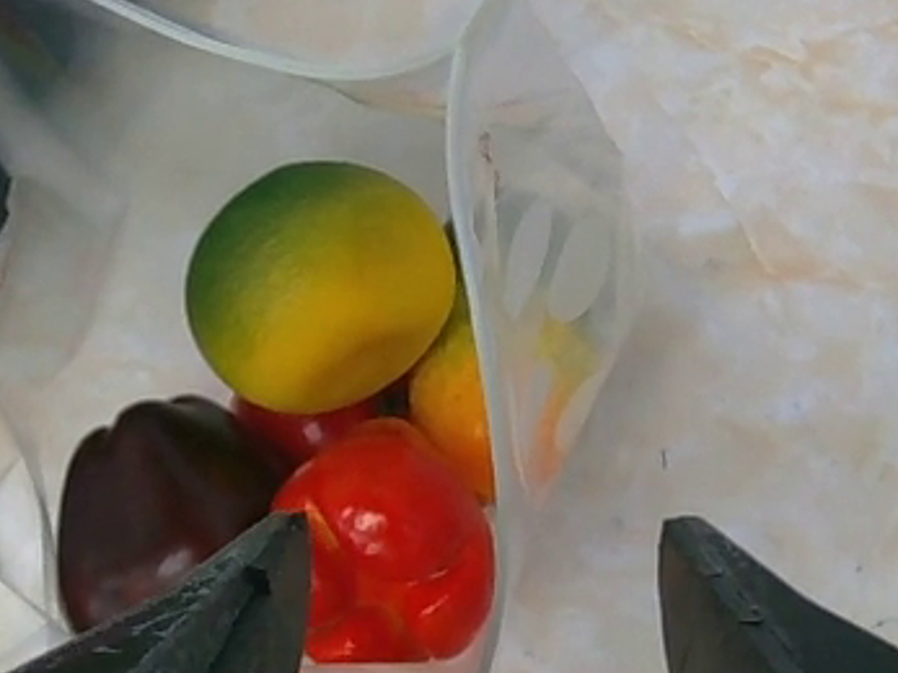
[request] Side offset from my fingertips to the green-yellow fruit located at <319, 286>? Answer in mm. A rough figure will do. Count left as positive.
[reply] +47
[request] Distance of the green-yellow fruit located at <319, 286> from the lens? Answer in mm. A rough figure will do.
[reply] 269
